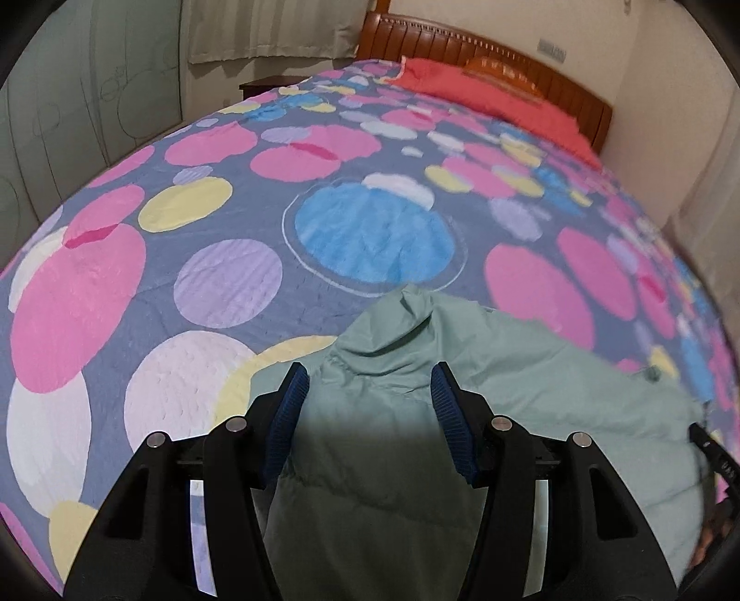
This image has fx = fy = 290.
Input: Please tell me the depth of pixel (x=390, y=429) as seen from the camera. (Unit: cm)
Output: about 11.9 cm
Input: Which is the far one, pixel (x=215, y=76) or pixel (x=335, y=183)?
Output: pixel (x=215, y=76)
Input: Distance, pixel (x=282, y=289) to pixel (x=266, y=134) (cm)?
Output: about 32.2 cm
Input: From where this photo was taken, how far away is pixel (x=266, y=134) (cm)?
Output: about 36.2 cm
